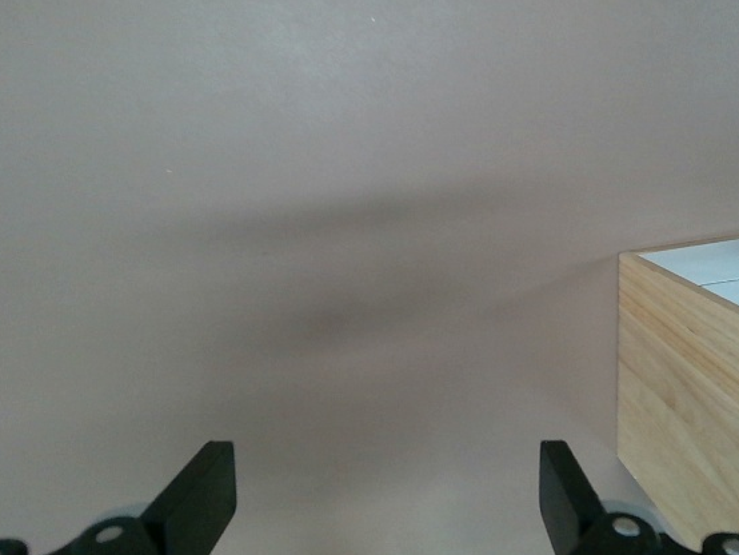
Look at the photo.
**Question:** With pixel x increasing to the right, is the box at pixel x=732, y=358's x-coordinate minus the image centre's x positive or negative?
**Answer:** positive

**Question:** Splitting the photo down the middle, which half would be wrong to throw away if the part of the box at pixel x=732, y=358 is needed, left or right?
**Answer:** right

